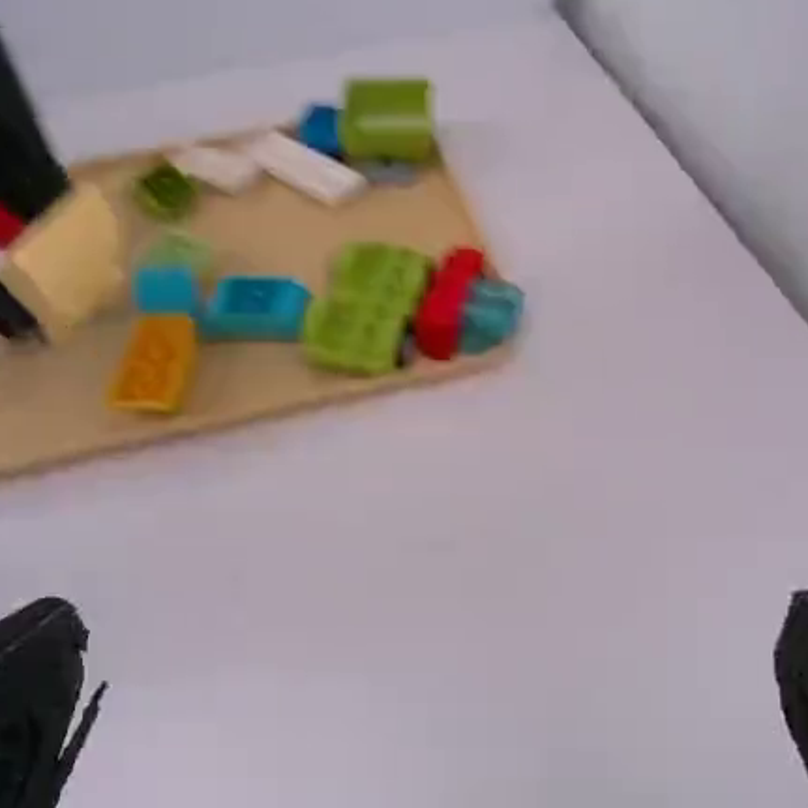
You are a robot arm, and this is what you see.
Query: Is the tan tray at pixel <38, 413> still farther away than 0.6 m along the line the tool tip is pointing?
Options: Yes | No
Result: No
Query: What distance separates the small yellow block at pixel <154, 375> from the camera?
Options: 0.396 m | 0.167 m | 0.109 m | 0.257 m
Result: 0.396 m
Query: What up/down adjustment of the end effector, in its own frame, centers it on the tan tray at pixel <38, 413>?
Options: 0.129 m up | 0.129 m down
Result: 0.129 m down
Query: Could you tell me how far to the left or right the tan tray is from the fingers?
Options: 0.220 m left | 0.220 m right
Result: 0.220 m left
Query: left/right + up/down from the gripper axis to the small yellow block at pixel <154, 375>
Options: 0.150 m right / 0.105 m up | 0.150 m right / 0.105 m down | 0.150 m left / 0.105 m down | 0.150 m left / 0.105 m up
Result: 0.150 m left / 0.105 m down
